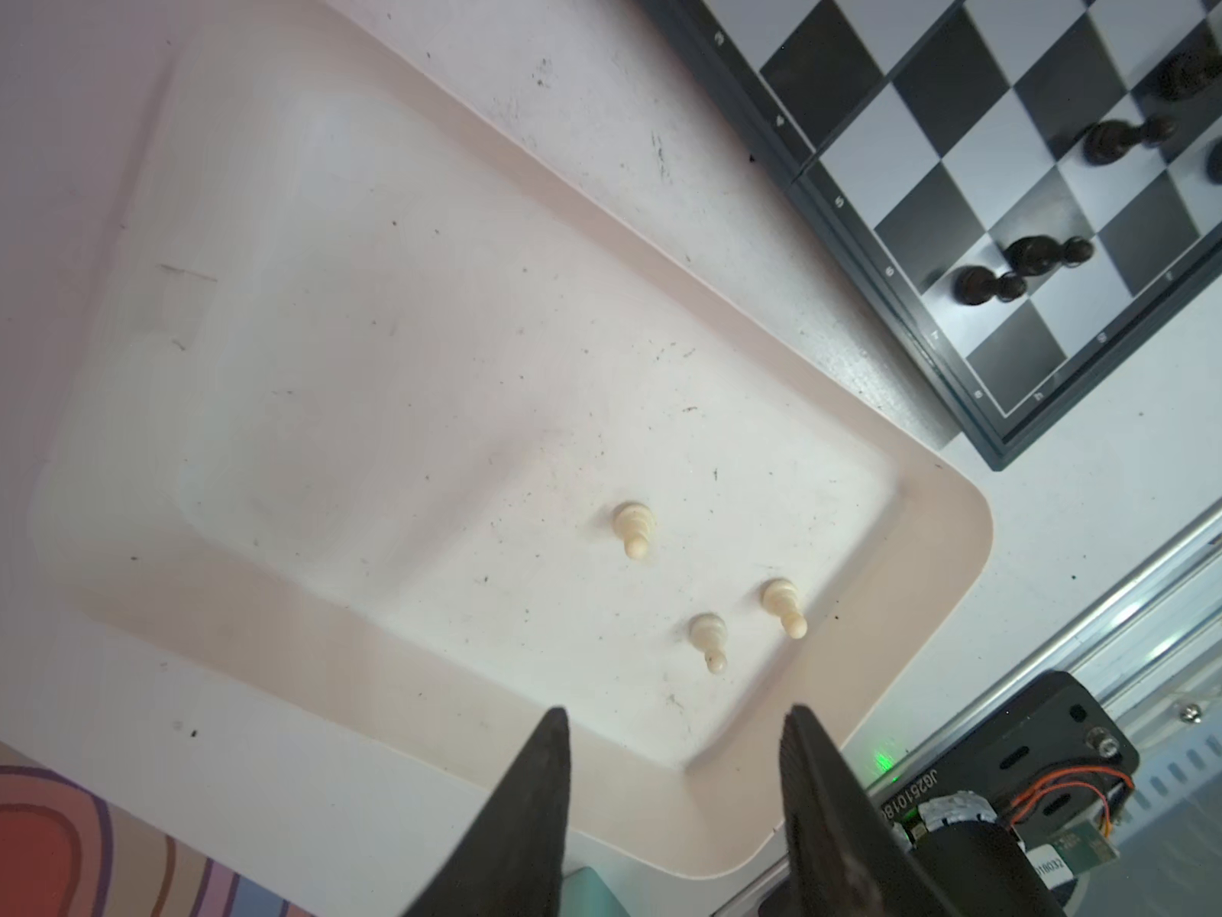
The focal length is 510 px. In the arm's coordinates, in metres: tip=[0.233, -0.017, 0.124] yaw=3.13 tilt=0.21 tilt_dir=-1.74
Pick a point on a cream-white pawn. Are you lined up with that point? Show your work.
Cream-white pawn: pixel (777, 597)
Going straight down, the gripper lands at: (657, 509)
Error right in the picture ≈ 0.050 m
Error up in the picture ≈ -0.037 m
Picture right, in the arm's axes = (cos(yaw), sin(yaw)) = (cos(3.13), sin(3.13)) = (-1.000, 0.012)
Picture up, in the arm's axes = (-sin(yaw), cos(yaw)) = (-0.012, -1.000)
Move = error right × picture right + error up × picture up = 0.050 × (-1.000, 0.012) + (-0.037) × (-0.012, -1.000) = (-0.050, 0.038) m
Target = tip + move = (0.233, -0.017) + (-0.050, 0.038) = (0.183, 0.021) m
Length of the move = √((-0.050)² + 0.038²) = 0.063 m
Lined up (within 0.02 m)? 0.063 ≥ 0.02, so no
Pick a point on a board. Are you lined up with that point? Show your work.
Board: pixel (915, 112)
Going straight down, the gripper lands at: (657, 509)
Error right in the picture ≈ 0.080 m
Error up in the picture ≈ 0.127 m
Picture right, in the arm's axes = (cos(yaw), sin(yaw)) = (cos(3.13), sin(3.13)) = (-1.000, 0.012)
Picture up, in the arm's axes = (-sin(yaw), cos(yaw)) = (-0.012, -1.000)
Move = error right × picture right + error up × picture up = 0.080 × (-1.000, 0.012) + 0.127 × (-0.012, -1.000) = (-0.082, -0.126) m
Target = tip + move = (0.233, -0.017) + (-0.082, -0.126) = (0.151, -0.143) m
Length of the move = √((-0.082)² + (-0.126)²) = 0.150 m
Lined up (within 0.02 m)? 0.150 ≥ 0.02, so no
